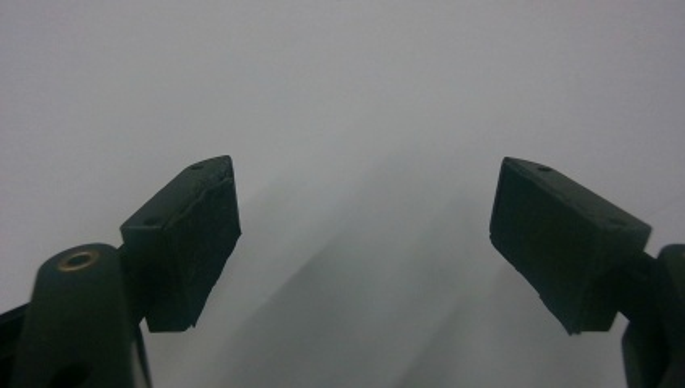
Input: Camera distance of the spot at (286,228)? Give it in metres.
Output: Around 0.130 m.
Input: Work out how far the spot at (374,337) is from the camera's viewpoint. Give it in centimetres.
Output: The spot at (374,337) sits about 10.7 cm away.
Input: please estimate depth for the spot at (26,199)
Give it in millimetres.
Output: Looks like 149 mm.
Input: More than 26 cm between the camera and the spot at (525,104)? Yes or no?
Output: No
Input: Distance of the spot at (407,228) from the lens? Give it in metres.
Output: Around 0.125 m.
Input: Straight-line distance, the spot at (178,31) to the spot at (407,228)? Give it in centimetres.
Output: 18.3 cm or so.
